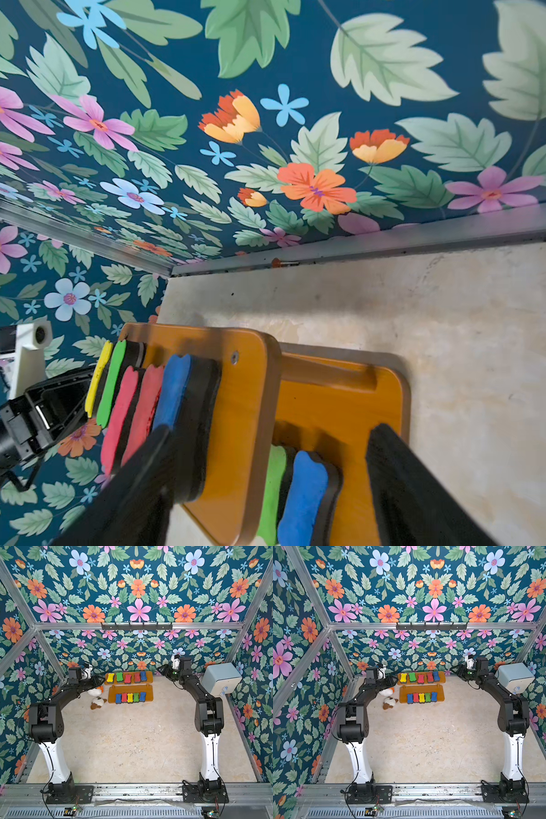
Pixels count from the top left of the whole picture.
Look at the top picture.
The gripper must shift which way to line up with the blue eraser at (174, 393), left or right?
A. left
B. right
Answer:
A
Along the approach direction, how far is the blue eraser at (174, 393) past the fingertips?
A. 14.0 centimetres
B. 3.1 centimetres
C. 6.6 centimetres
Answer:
C
